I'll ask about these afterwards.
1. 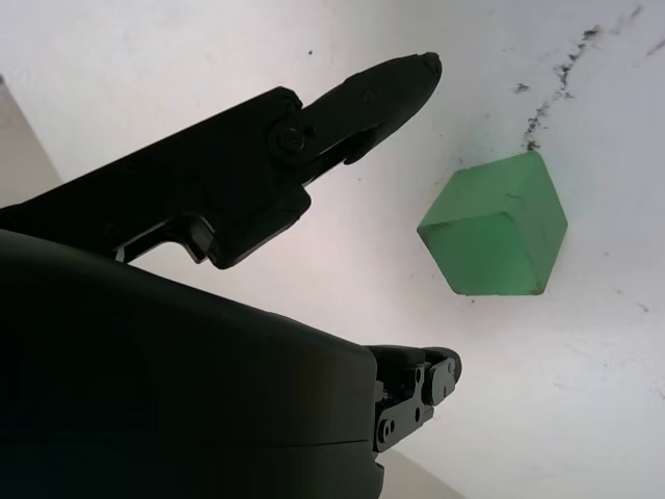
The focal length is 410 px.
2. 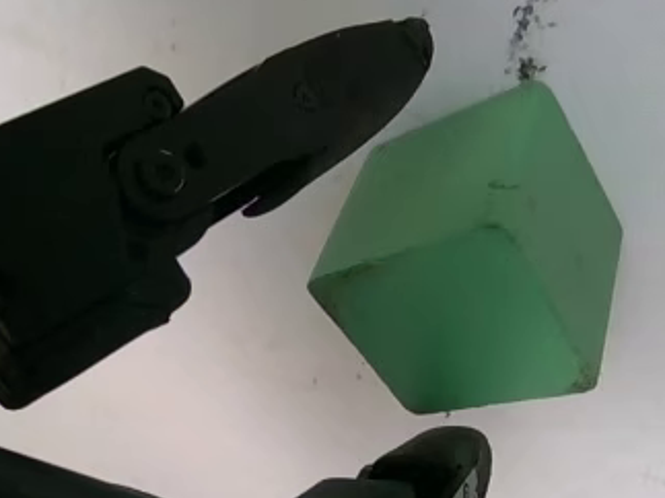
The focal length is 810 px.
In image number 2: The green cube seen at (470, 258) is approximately 6.8 centimeters in width.
